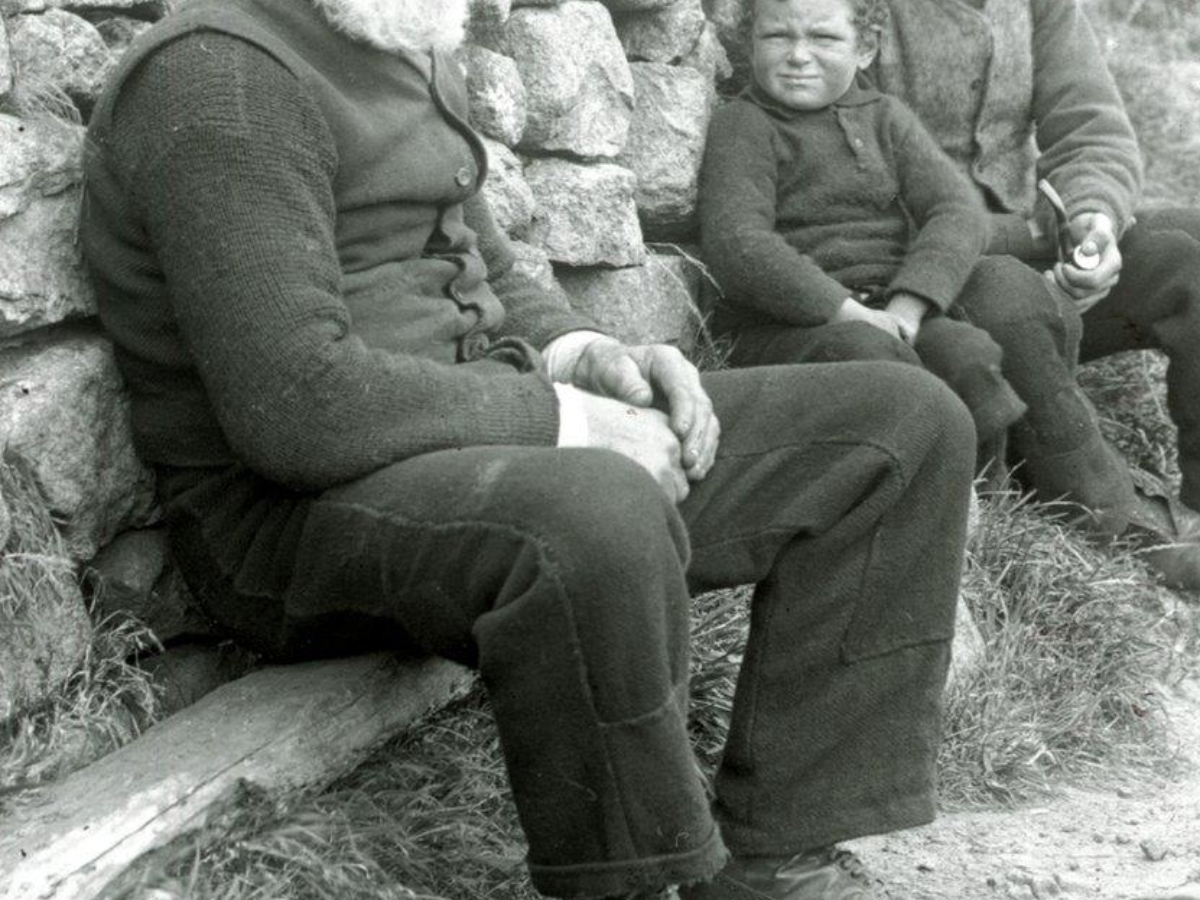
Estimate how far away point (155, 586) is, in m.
3.182
